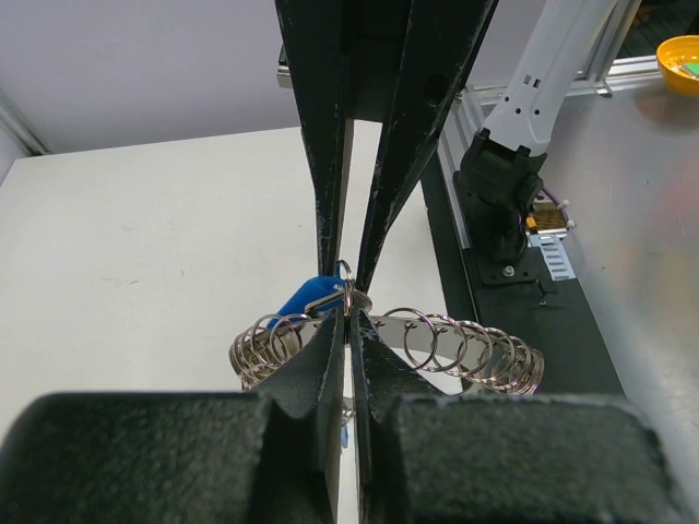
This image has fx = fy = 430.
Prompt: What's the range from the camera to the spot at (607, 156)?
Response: 25.0 inches

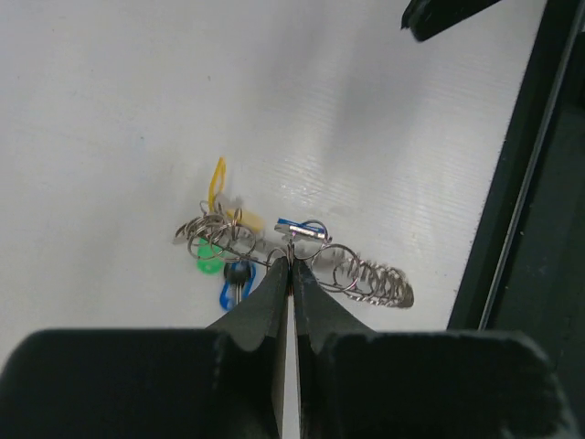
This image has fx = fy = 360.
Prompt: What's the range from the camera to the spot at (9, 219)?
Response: 11.9 inches

